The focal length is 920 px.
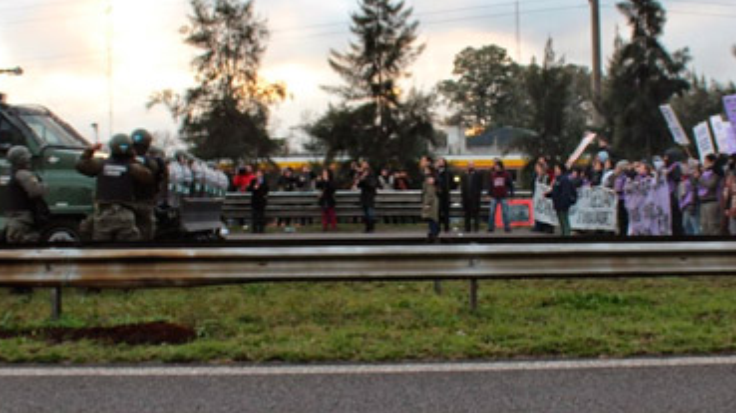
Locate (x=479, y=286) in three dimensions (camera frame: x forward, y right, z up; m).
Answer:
(9.65, 1.18, -0.84)

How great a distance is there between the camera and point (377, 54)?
1403 inches

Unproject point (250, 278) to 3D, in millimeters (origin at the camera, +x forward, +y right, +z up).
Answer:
(7753, -976, -597)

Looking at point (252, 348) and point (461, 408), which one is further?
point (252, 348)

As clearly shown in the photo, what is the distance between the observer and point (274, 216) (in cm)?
2562

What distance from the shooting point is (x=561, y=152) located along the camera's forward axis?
31079mm

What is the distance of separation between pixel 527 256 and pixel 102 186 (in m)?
4.83

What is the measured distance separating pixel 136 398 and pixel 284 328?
6.92 ft

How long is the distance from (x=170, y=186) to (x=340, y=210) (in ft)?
41.4

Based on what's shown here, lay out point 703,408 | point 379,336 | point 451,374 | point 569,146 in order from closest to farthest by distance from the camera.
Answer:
point 703,408 < point 451,374 < point 379,336 < point 569,146

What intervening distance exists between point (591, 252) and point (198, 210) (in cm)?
726

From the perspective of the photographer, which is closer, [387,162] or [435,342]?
[435,342]

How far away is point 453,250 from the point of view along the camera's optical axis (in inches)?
297

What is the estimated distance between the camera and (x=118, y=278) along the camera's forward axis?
7913 mm

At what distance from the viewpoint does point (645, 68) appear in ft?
156

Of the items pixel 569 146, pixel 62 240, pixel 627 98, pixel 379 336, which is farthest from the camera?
pixel 627 98

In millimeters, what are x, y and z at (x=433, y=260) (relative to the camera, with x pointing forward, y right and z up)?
(7551, 543, -442)

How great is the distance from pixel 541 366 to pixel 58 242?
705 centimetres

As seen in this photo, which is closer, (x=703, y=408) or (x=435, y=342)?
(x=703, y=408)

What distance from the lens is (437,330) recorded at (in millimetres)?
6960

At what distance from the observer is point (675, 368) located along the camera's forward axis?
5.57 m

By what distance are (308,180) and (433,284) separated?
69.7 feet

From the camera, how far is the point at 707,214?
14.2 metres
